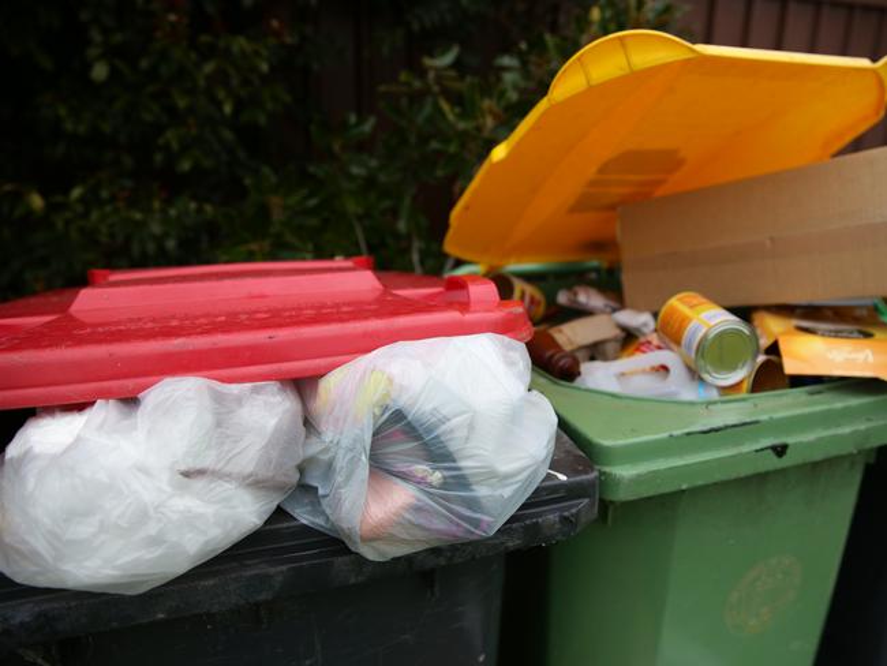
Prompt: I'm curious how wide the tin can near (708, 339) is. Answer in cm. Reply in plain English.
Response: The tin can near (708, 339): about 7.1 cm.

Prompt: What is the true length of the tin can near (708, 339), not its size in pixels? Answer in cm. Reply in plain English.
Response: I'd say 11.7 cm.

